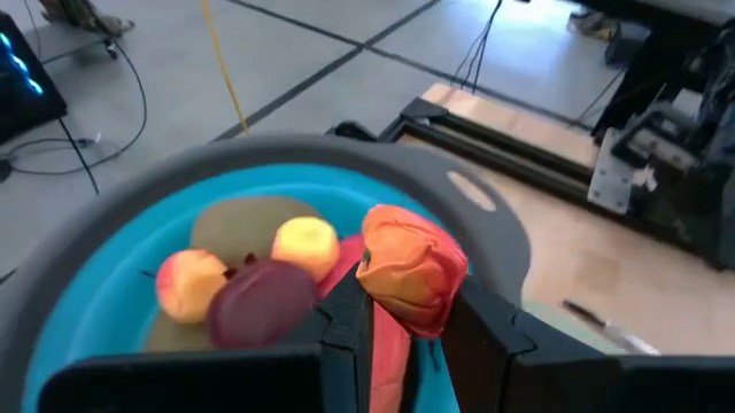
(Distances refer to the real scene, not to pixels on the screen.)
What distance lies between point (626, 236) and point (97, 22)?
10.102 feet

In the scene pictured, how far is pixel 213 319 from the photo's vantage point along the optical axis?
0.12 m

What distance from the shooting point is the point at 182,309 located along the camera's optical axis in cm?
14.4

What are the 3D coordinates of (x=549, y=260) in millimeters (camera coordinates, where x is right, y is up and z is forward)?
(215, -61, 445)

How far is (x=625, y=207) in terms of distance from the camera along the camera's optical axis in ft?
1.59

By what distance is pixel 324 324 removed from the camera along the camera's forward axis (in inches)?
2.70

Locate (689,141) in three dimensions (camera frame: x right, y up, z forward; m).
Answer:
(0.252, 0.054, 0.289)

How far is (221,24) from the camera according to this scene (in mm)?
2687

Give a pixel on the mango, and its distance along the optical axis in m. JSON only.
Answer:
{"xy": [410, 266], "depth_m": 0.084}

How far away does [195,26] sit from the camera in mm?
2635

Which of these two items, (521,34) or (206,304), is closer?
(206,304)

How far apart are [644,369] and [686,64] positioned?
0.86 m

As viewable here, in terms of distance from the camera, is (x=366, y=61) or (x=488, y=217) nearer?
(x=488, y=217)

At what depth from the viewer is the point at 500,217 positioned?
0.577 ft

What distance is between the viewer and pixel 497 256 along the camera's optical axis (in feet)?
0.53

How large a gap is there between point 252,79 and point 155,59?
67.2 cm

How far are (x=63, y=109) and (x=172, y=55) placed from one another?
72.9 cm

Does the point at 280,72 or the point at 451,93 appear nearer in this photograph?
the point at 451,93
